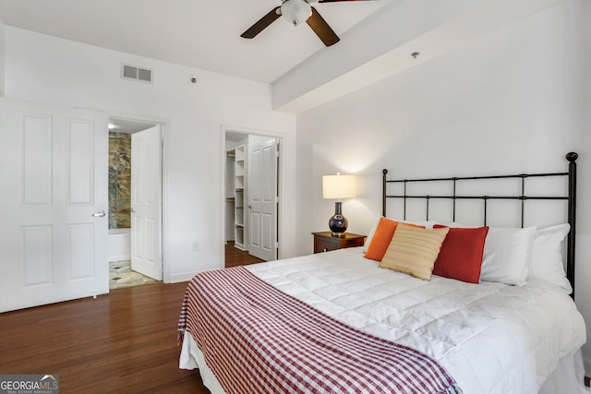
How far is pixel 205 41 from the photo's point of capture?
3.16 meters

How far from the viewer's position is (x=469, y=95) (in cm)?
246

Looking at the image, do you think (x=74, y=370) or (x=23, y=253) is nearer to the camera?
(x=74, y=370)

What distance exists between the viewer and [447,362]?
101 centimetres

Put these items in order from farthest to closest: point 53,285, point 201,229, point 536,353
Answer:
point 201,229 → point 53,285 → point 536,353

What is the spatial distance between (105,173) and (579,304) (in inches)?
174

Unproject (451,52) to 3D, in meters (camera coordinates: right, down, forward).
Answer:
(1.39, -1.29, 2.58)

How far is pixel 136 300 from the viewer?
3.19 m

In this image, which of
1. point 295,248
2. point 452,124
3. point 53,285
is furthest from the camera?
point 295,248

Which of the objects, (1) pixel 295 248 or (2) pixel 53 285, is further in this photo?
(1) pixel 295 248

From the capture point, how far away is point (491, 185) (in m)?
2.34

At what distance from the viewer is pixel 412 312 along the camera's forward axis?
1412mm

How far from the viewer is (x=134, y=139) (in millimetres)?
4406

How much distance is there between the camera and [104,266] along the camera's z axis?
3.34 m

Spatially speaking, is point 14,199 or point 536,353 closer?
point 536,353

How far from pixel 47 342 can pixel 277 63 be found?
3.63 metres

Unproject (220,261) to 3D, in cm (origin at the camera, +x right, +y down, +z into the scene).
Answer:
(-109, 93, 418)

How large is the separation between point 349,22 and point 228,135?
370 centimetres

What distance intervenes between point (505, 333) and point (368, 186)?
2.34 metres

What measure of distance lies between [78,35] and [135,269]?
10.2 feet

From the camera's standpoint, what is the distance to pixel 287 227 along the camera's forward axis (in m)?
4.77

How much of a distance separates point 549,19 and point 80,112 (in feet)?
14.1

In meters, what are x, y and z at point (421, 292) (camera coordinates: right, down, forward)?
(0.73, 0.56, 1.68)
